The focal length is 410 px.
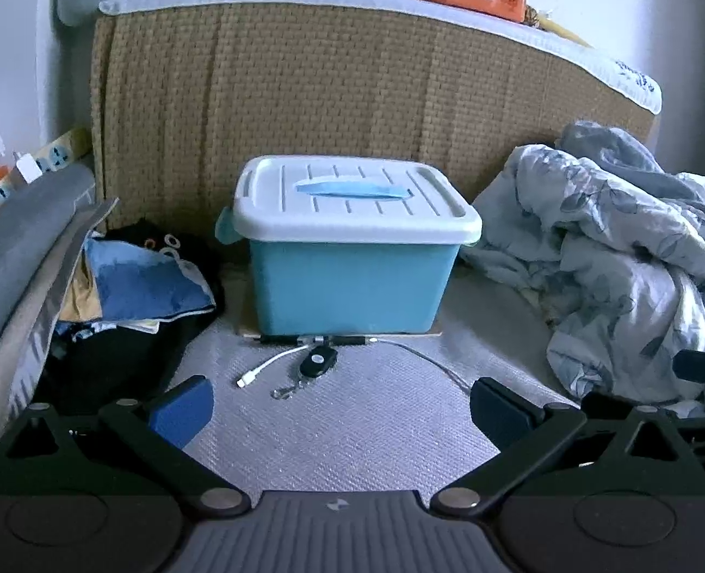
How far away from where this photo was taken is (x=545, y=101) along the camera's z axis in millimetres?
636

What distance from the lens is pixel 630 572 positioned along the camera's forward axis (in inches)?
1.39

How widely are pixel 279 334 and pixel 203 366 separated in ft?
0.318

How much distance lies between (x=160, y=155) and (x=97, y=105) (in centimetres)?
13.5

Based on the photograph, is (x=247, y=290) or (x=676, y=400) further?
(x=247, y=290)

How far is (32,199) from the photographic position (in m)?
0.379

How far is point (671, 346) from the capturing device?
350mm

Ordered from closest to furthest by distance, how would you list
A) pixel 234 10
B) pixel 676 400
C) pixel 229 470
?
pixel 229 470
pixel 676 400
pixel 234 10

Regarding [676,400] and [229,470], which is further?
[676,400]

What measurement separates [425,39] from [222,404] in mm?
583

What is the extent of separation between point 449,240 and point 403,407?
0.573 ft

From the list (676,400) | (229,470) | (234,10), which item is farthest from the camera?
(234,10)

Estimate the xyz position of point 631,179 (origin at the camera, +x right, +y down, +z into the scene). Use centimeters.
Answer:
(38.9, -14.6, 45.5)

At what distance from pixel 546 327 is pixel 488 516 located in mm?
503

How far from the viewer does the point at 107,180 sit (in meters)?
0.535

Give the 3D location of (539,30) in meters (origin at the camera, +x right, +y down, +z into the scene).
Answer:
(0.358, -0.480, 0.597)

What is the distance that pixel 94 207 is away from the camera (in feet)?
1.483

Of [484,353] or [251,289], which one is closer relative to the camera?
[484,353]

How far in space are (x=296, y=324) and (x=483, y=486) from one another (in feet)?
1.318

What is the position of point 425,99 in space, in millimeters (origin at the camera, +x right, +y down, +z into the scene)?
(118, -296, 593)

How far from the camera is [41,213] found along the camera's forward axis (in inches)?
14.62

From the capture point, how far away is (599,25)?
71.4cm

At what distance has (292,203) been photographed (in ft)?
1.326
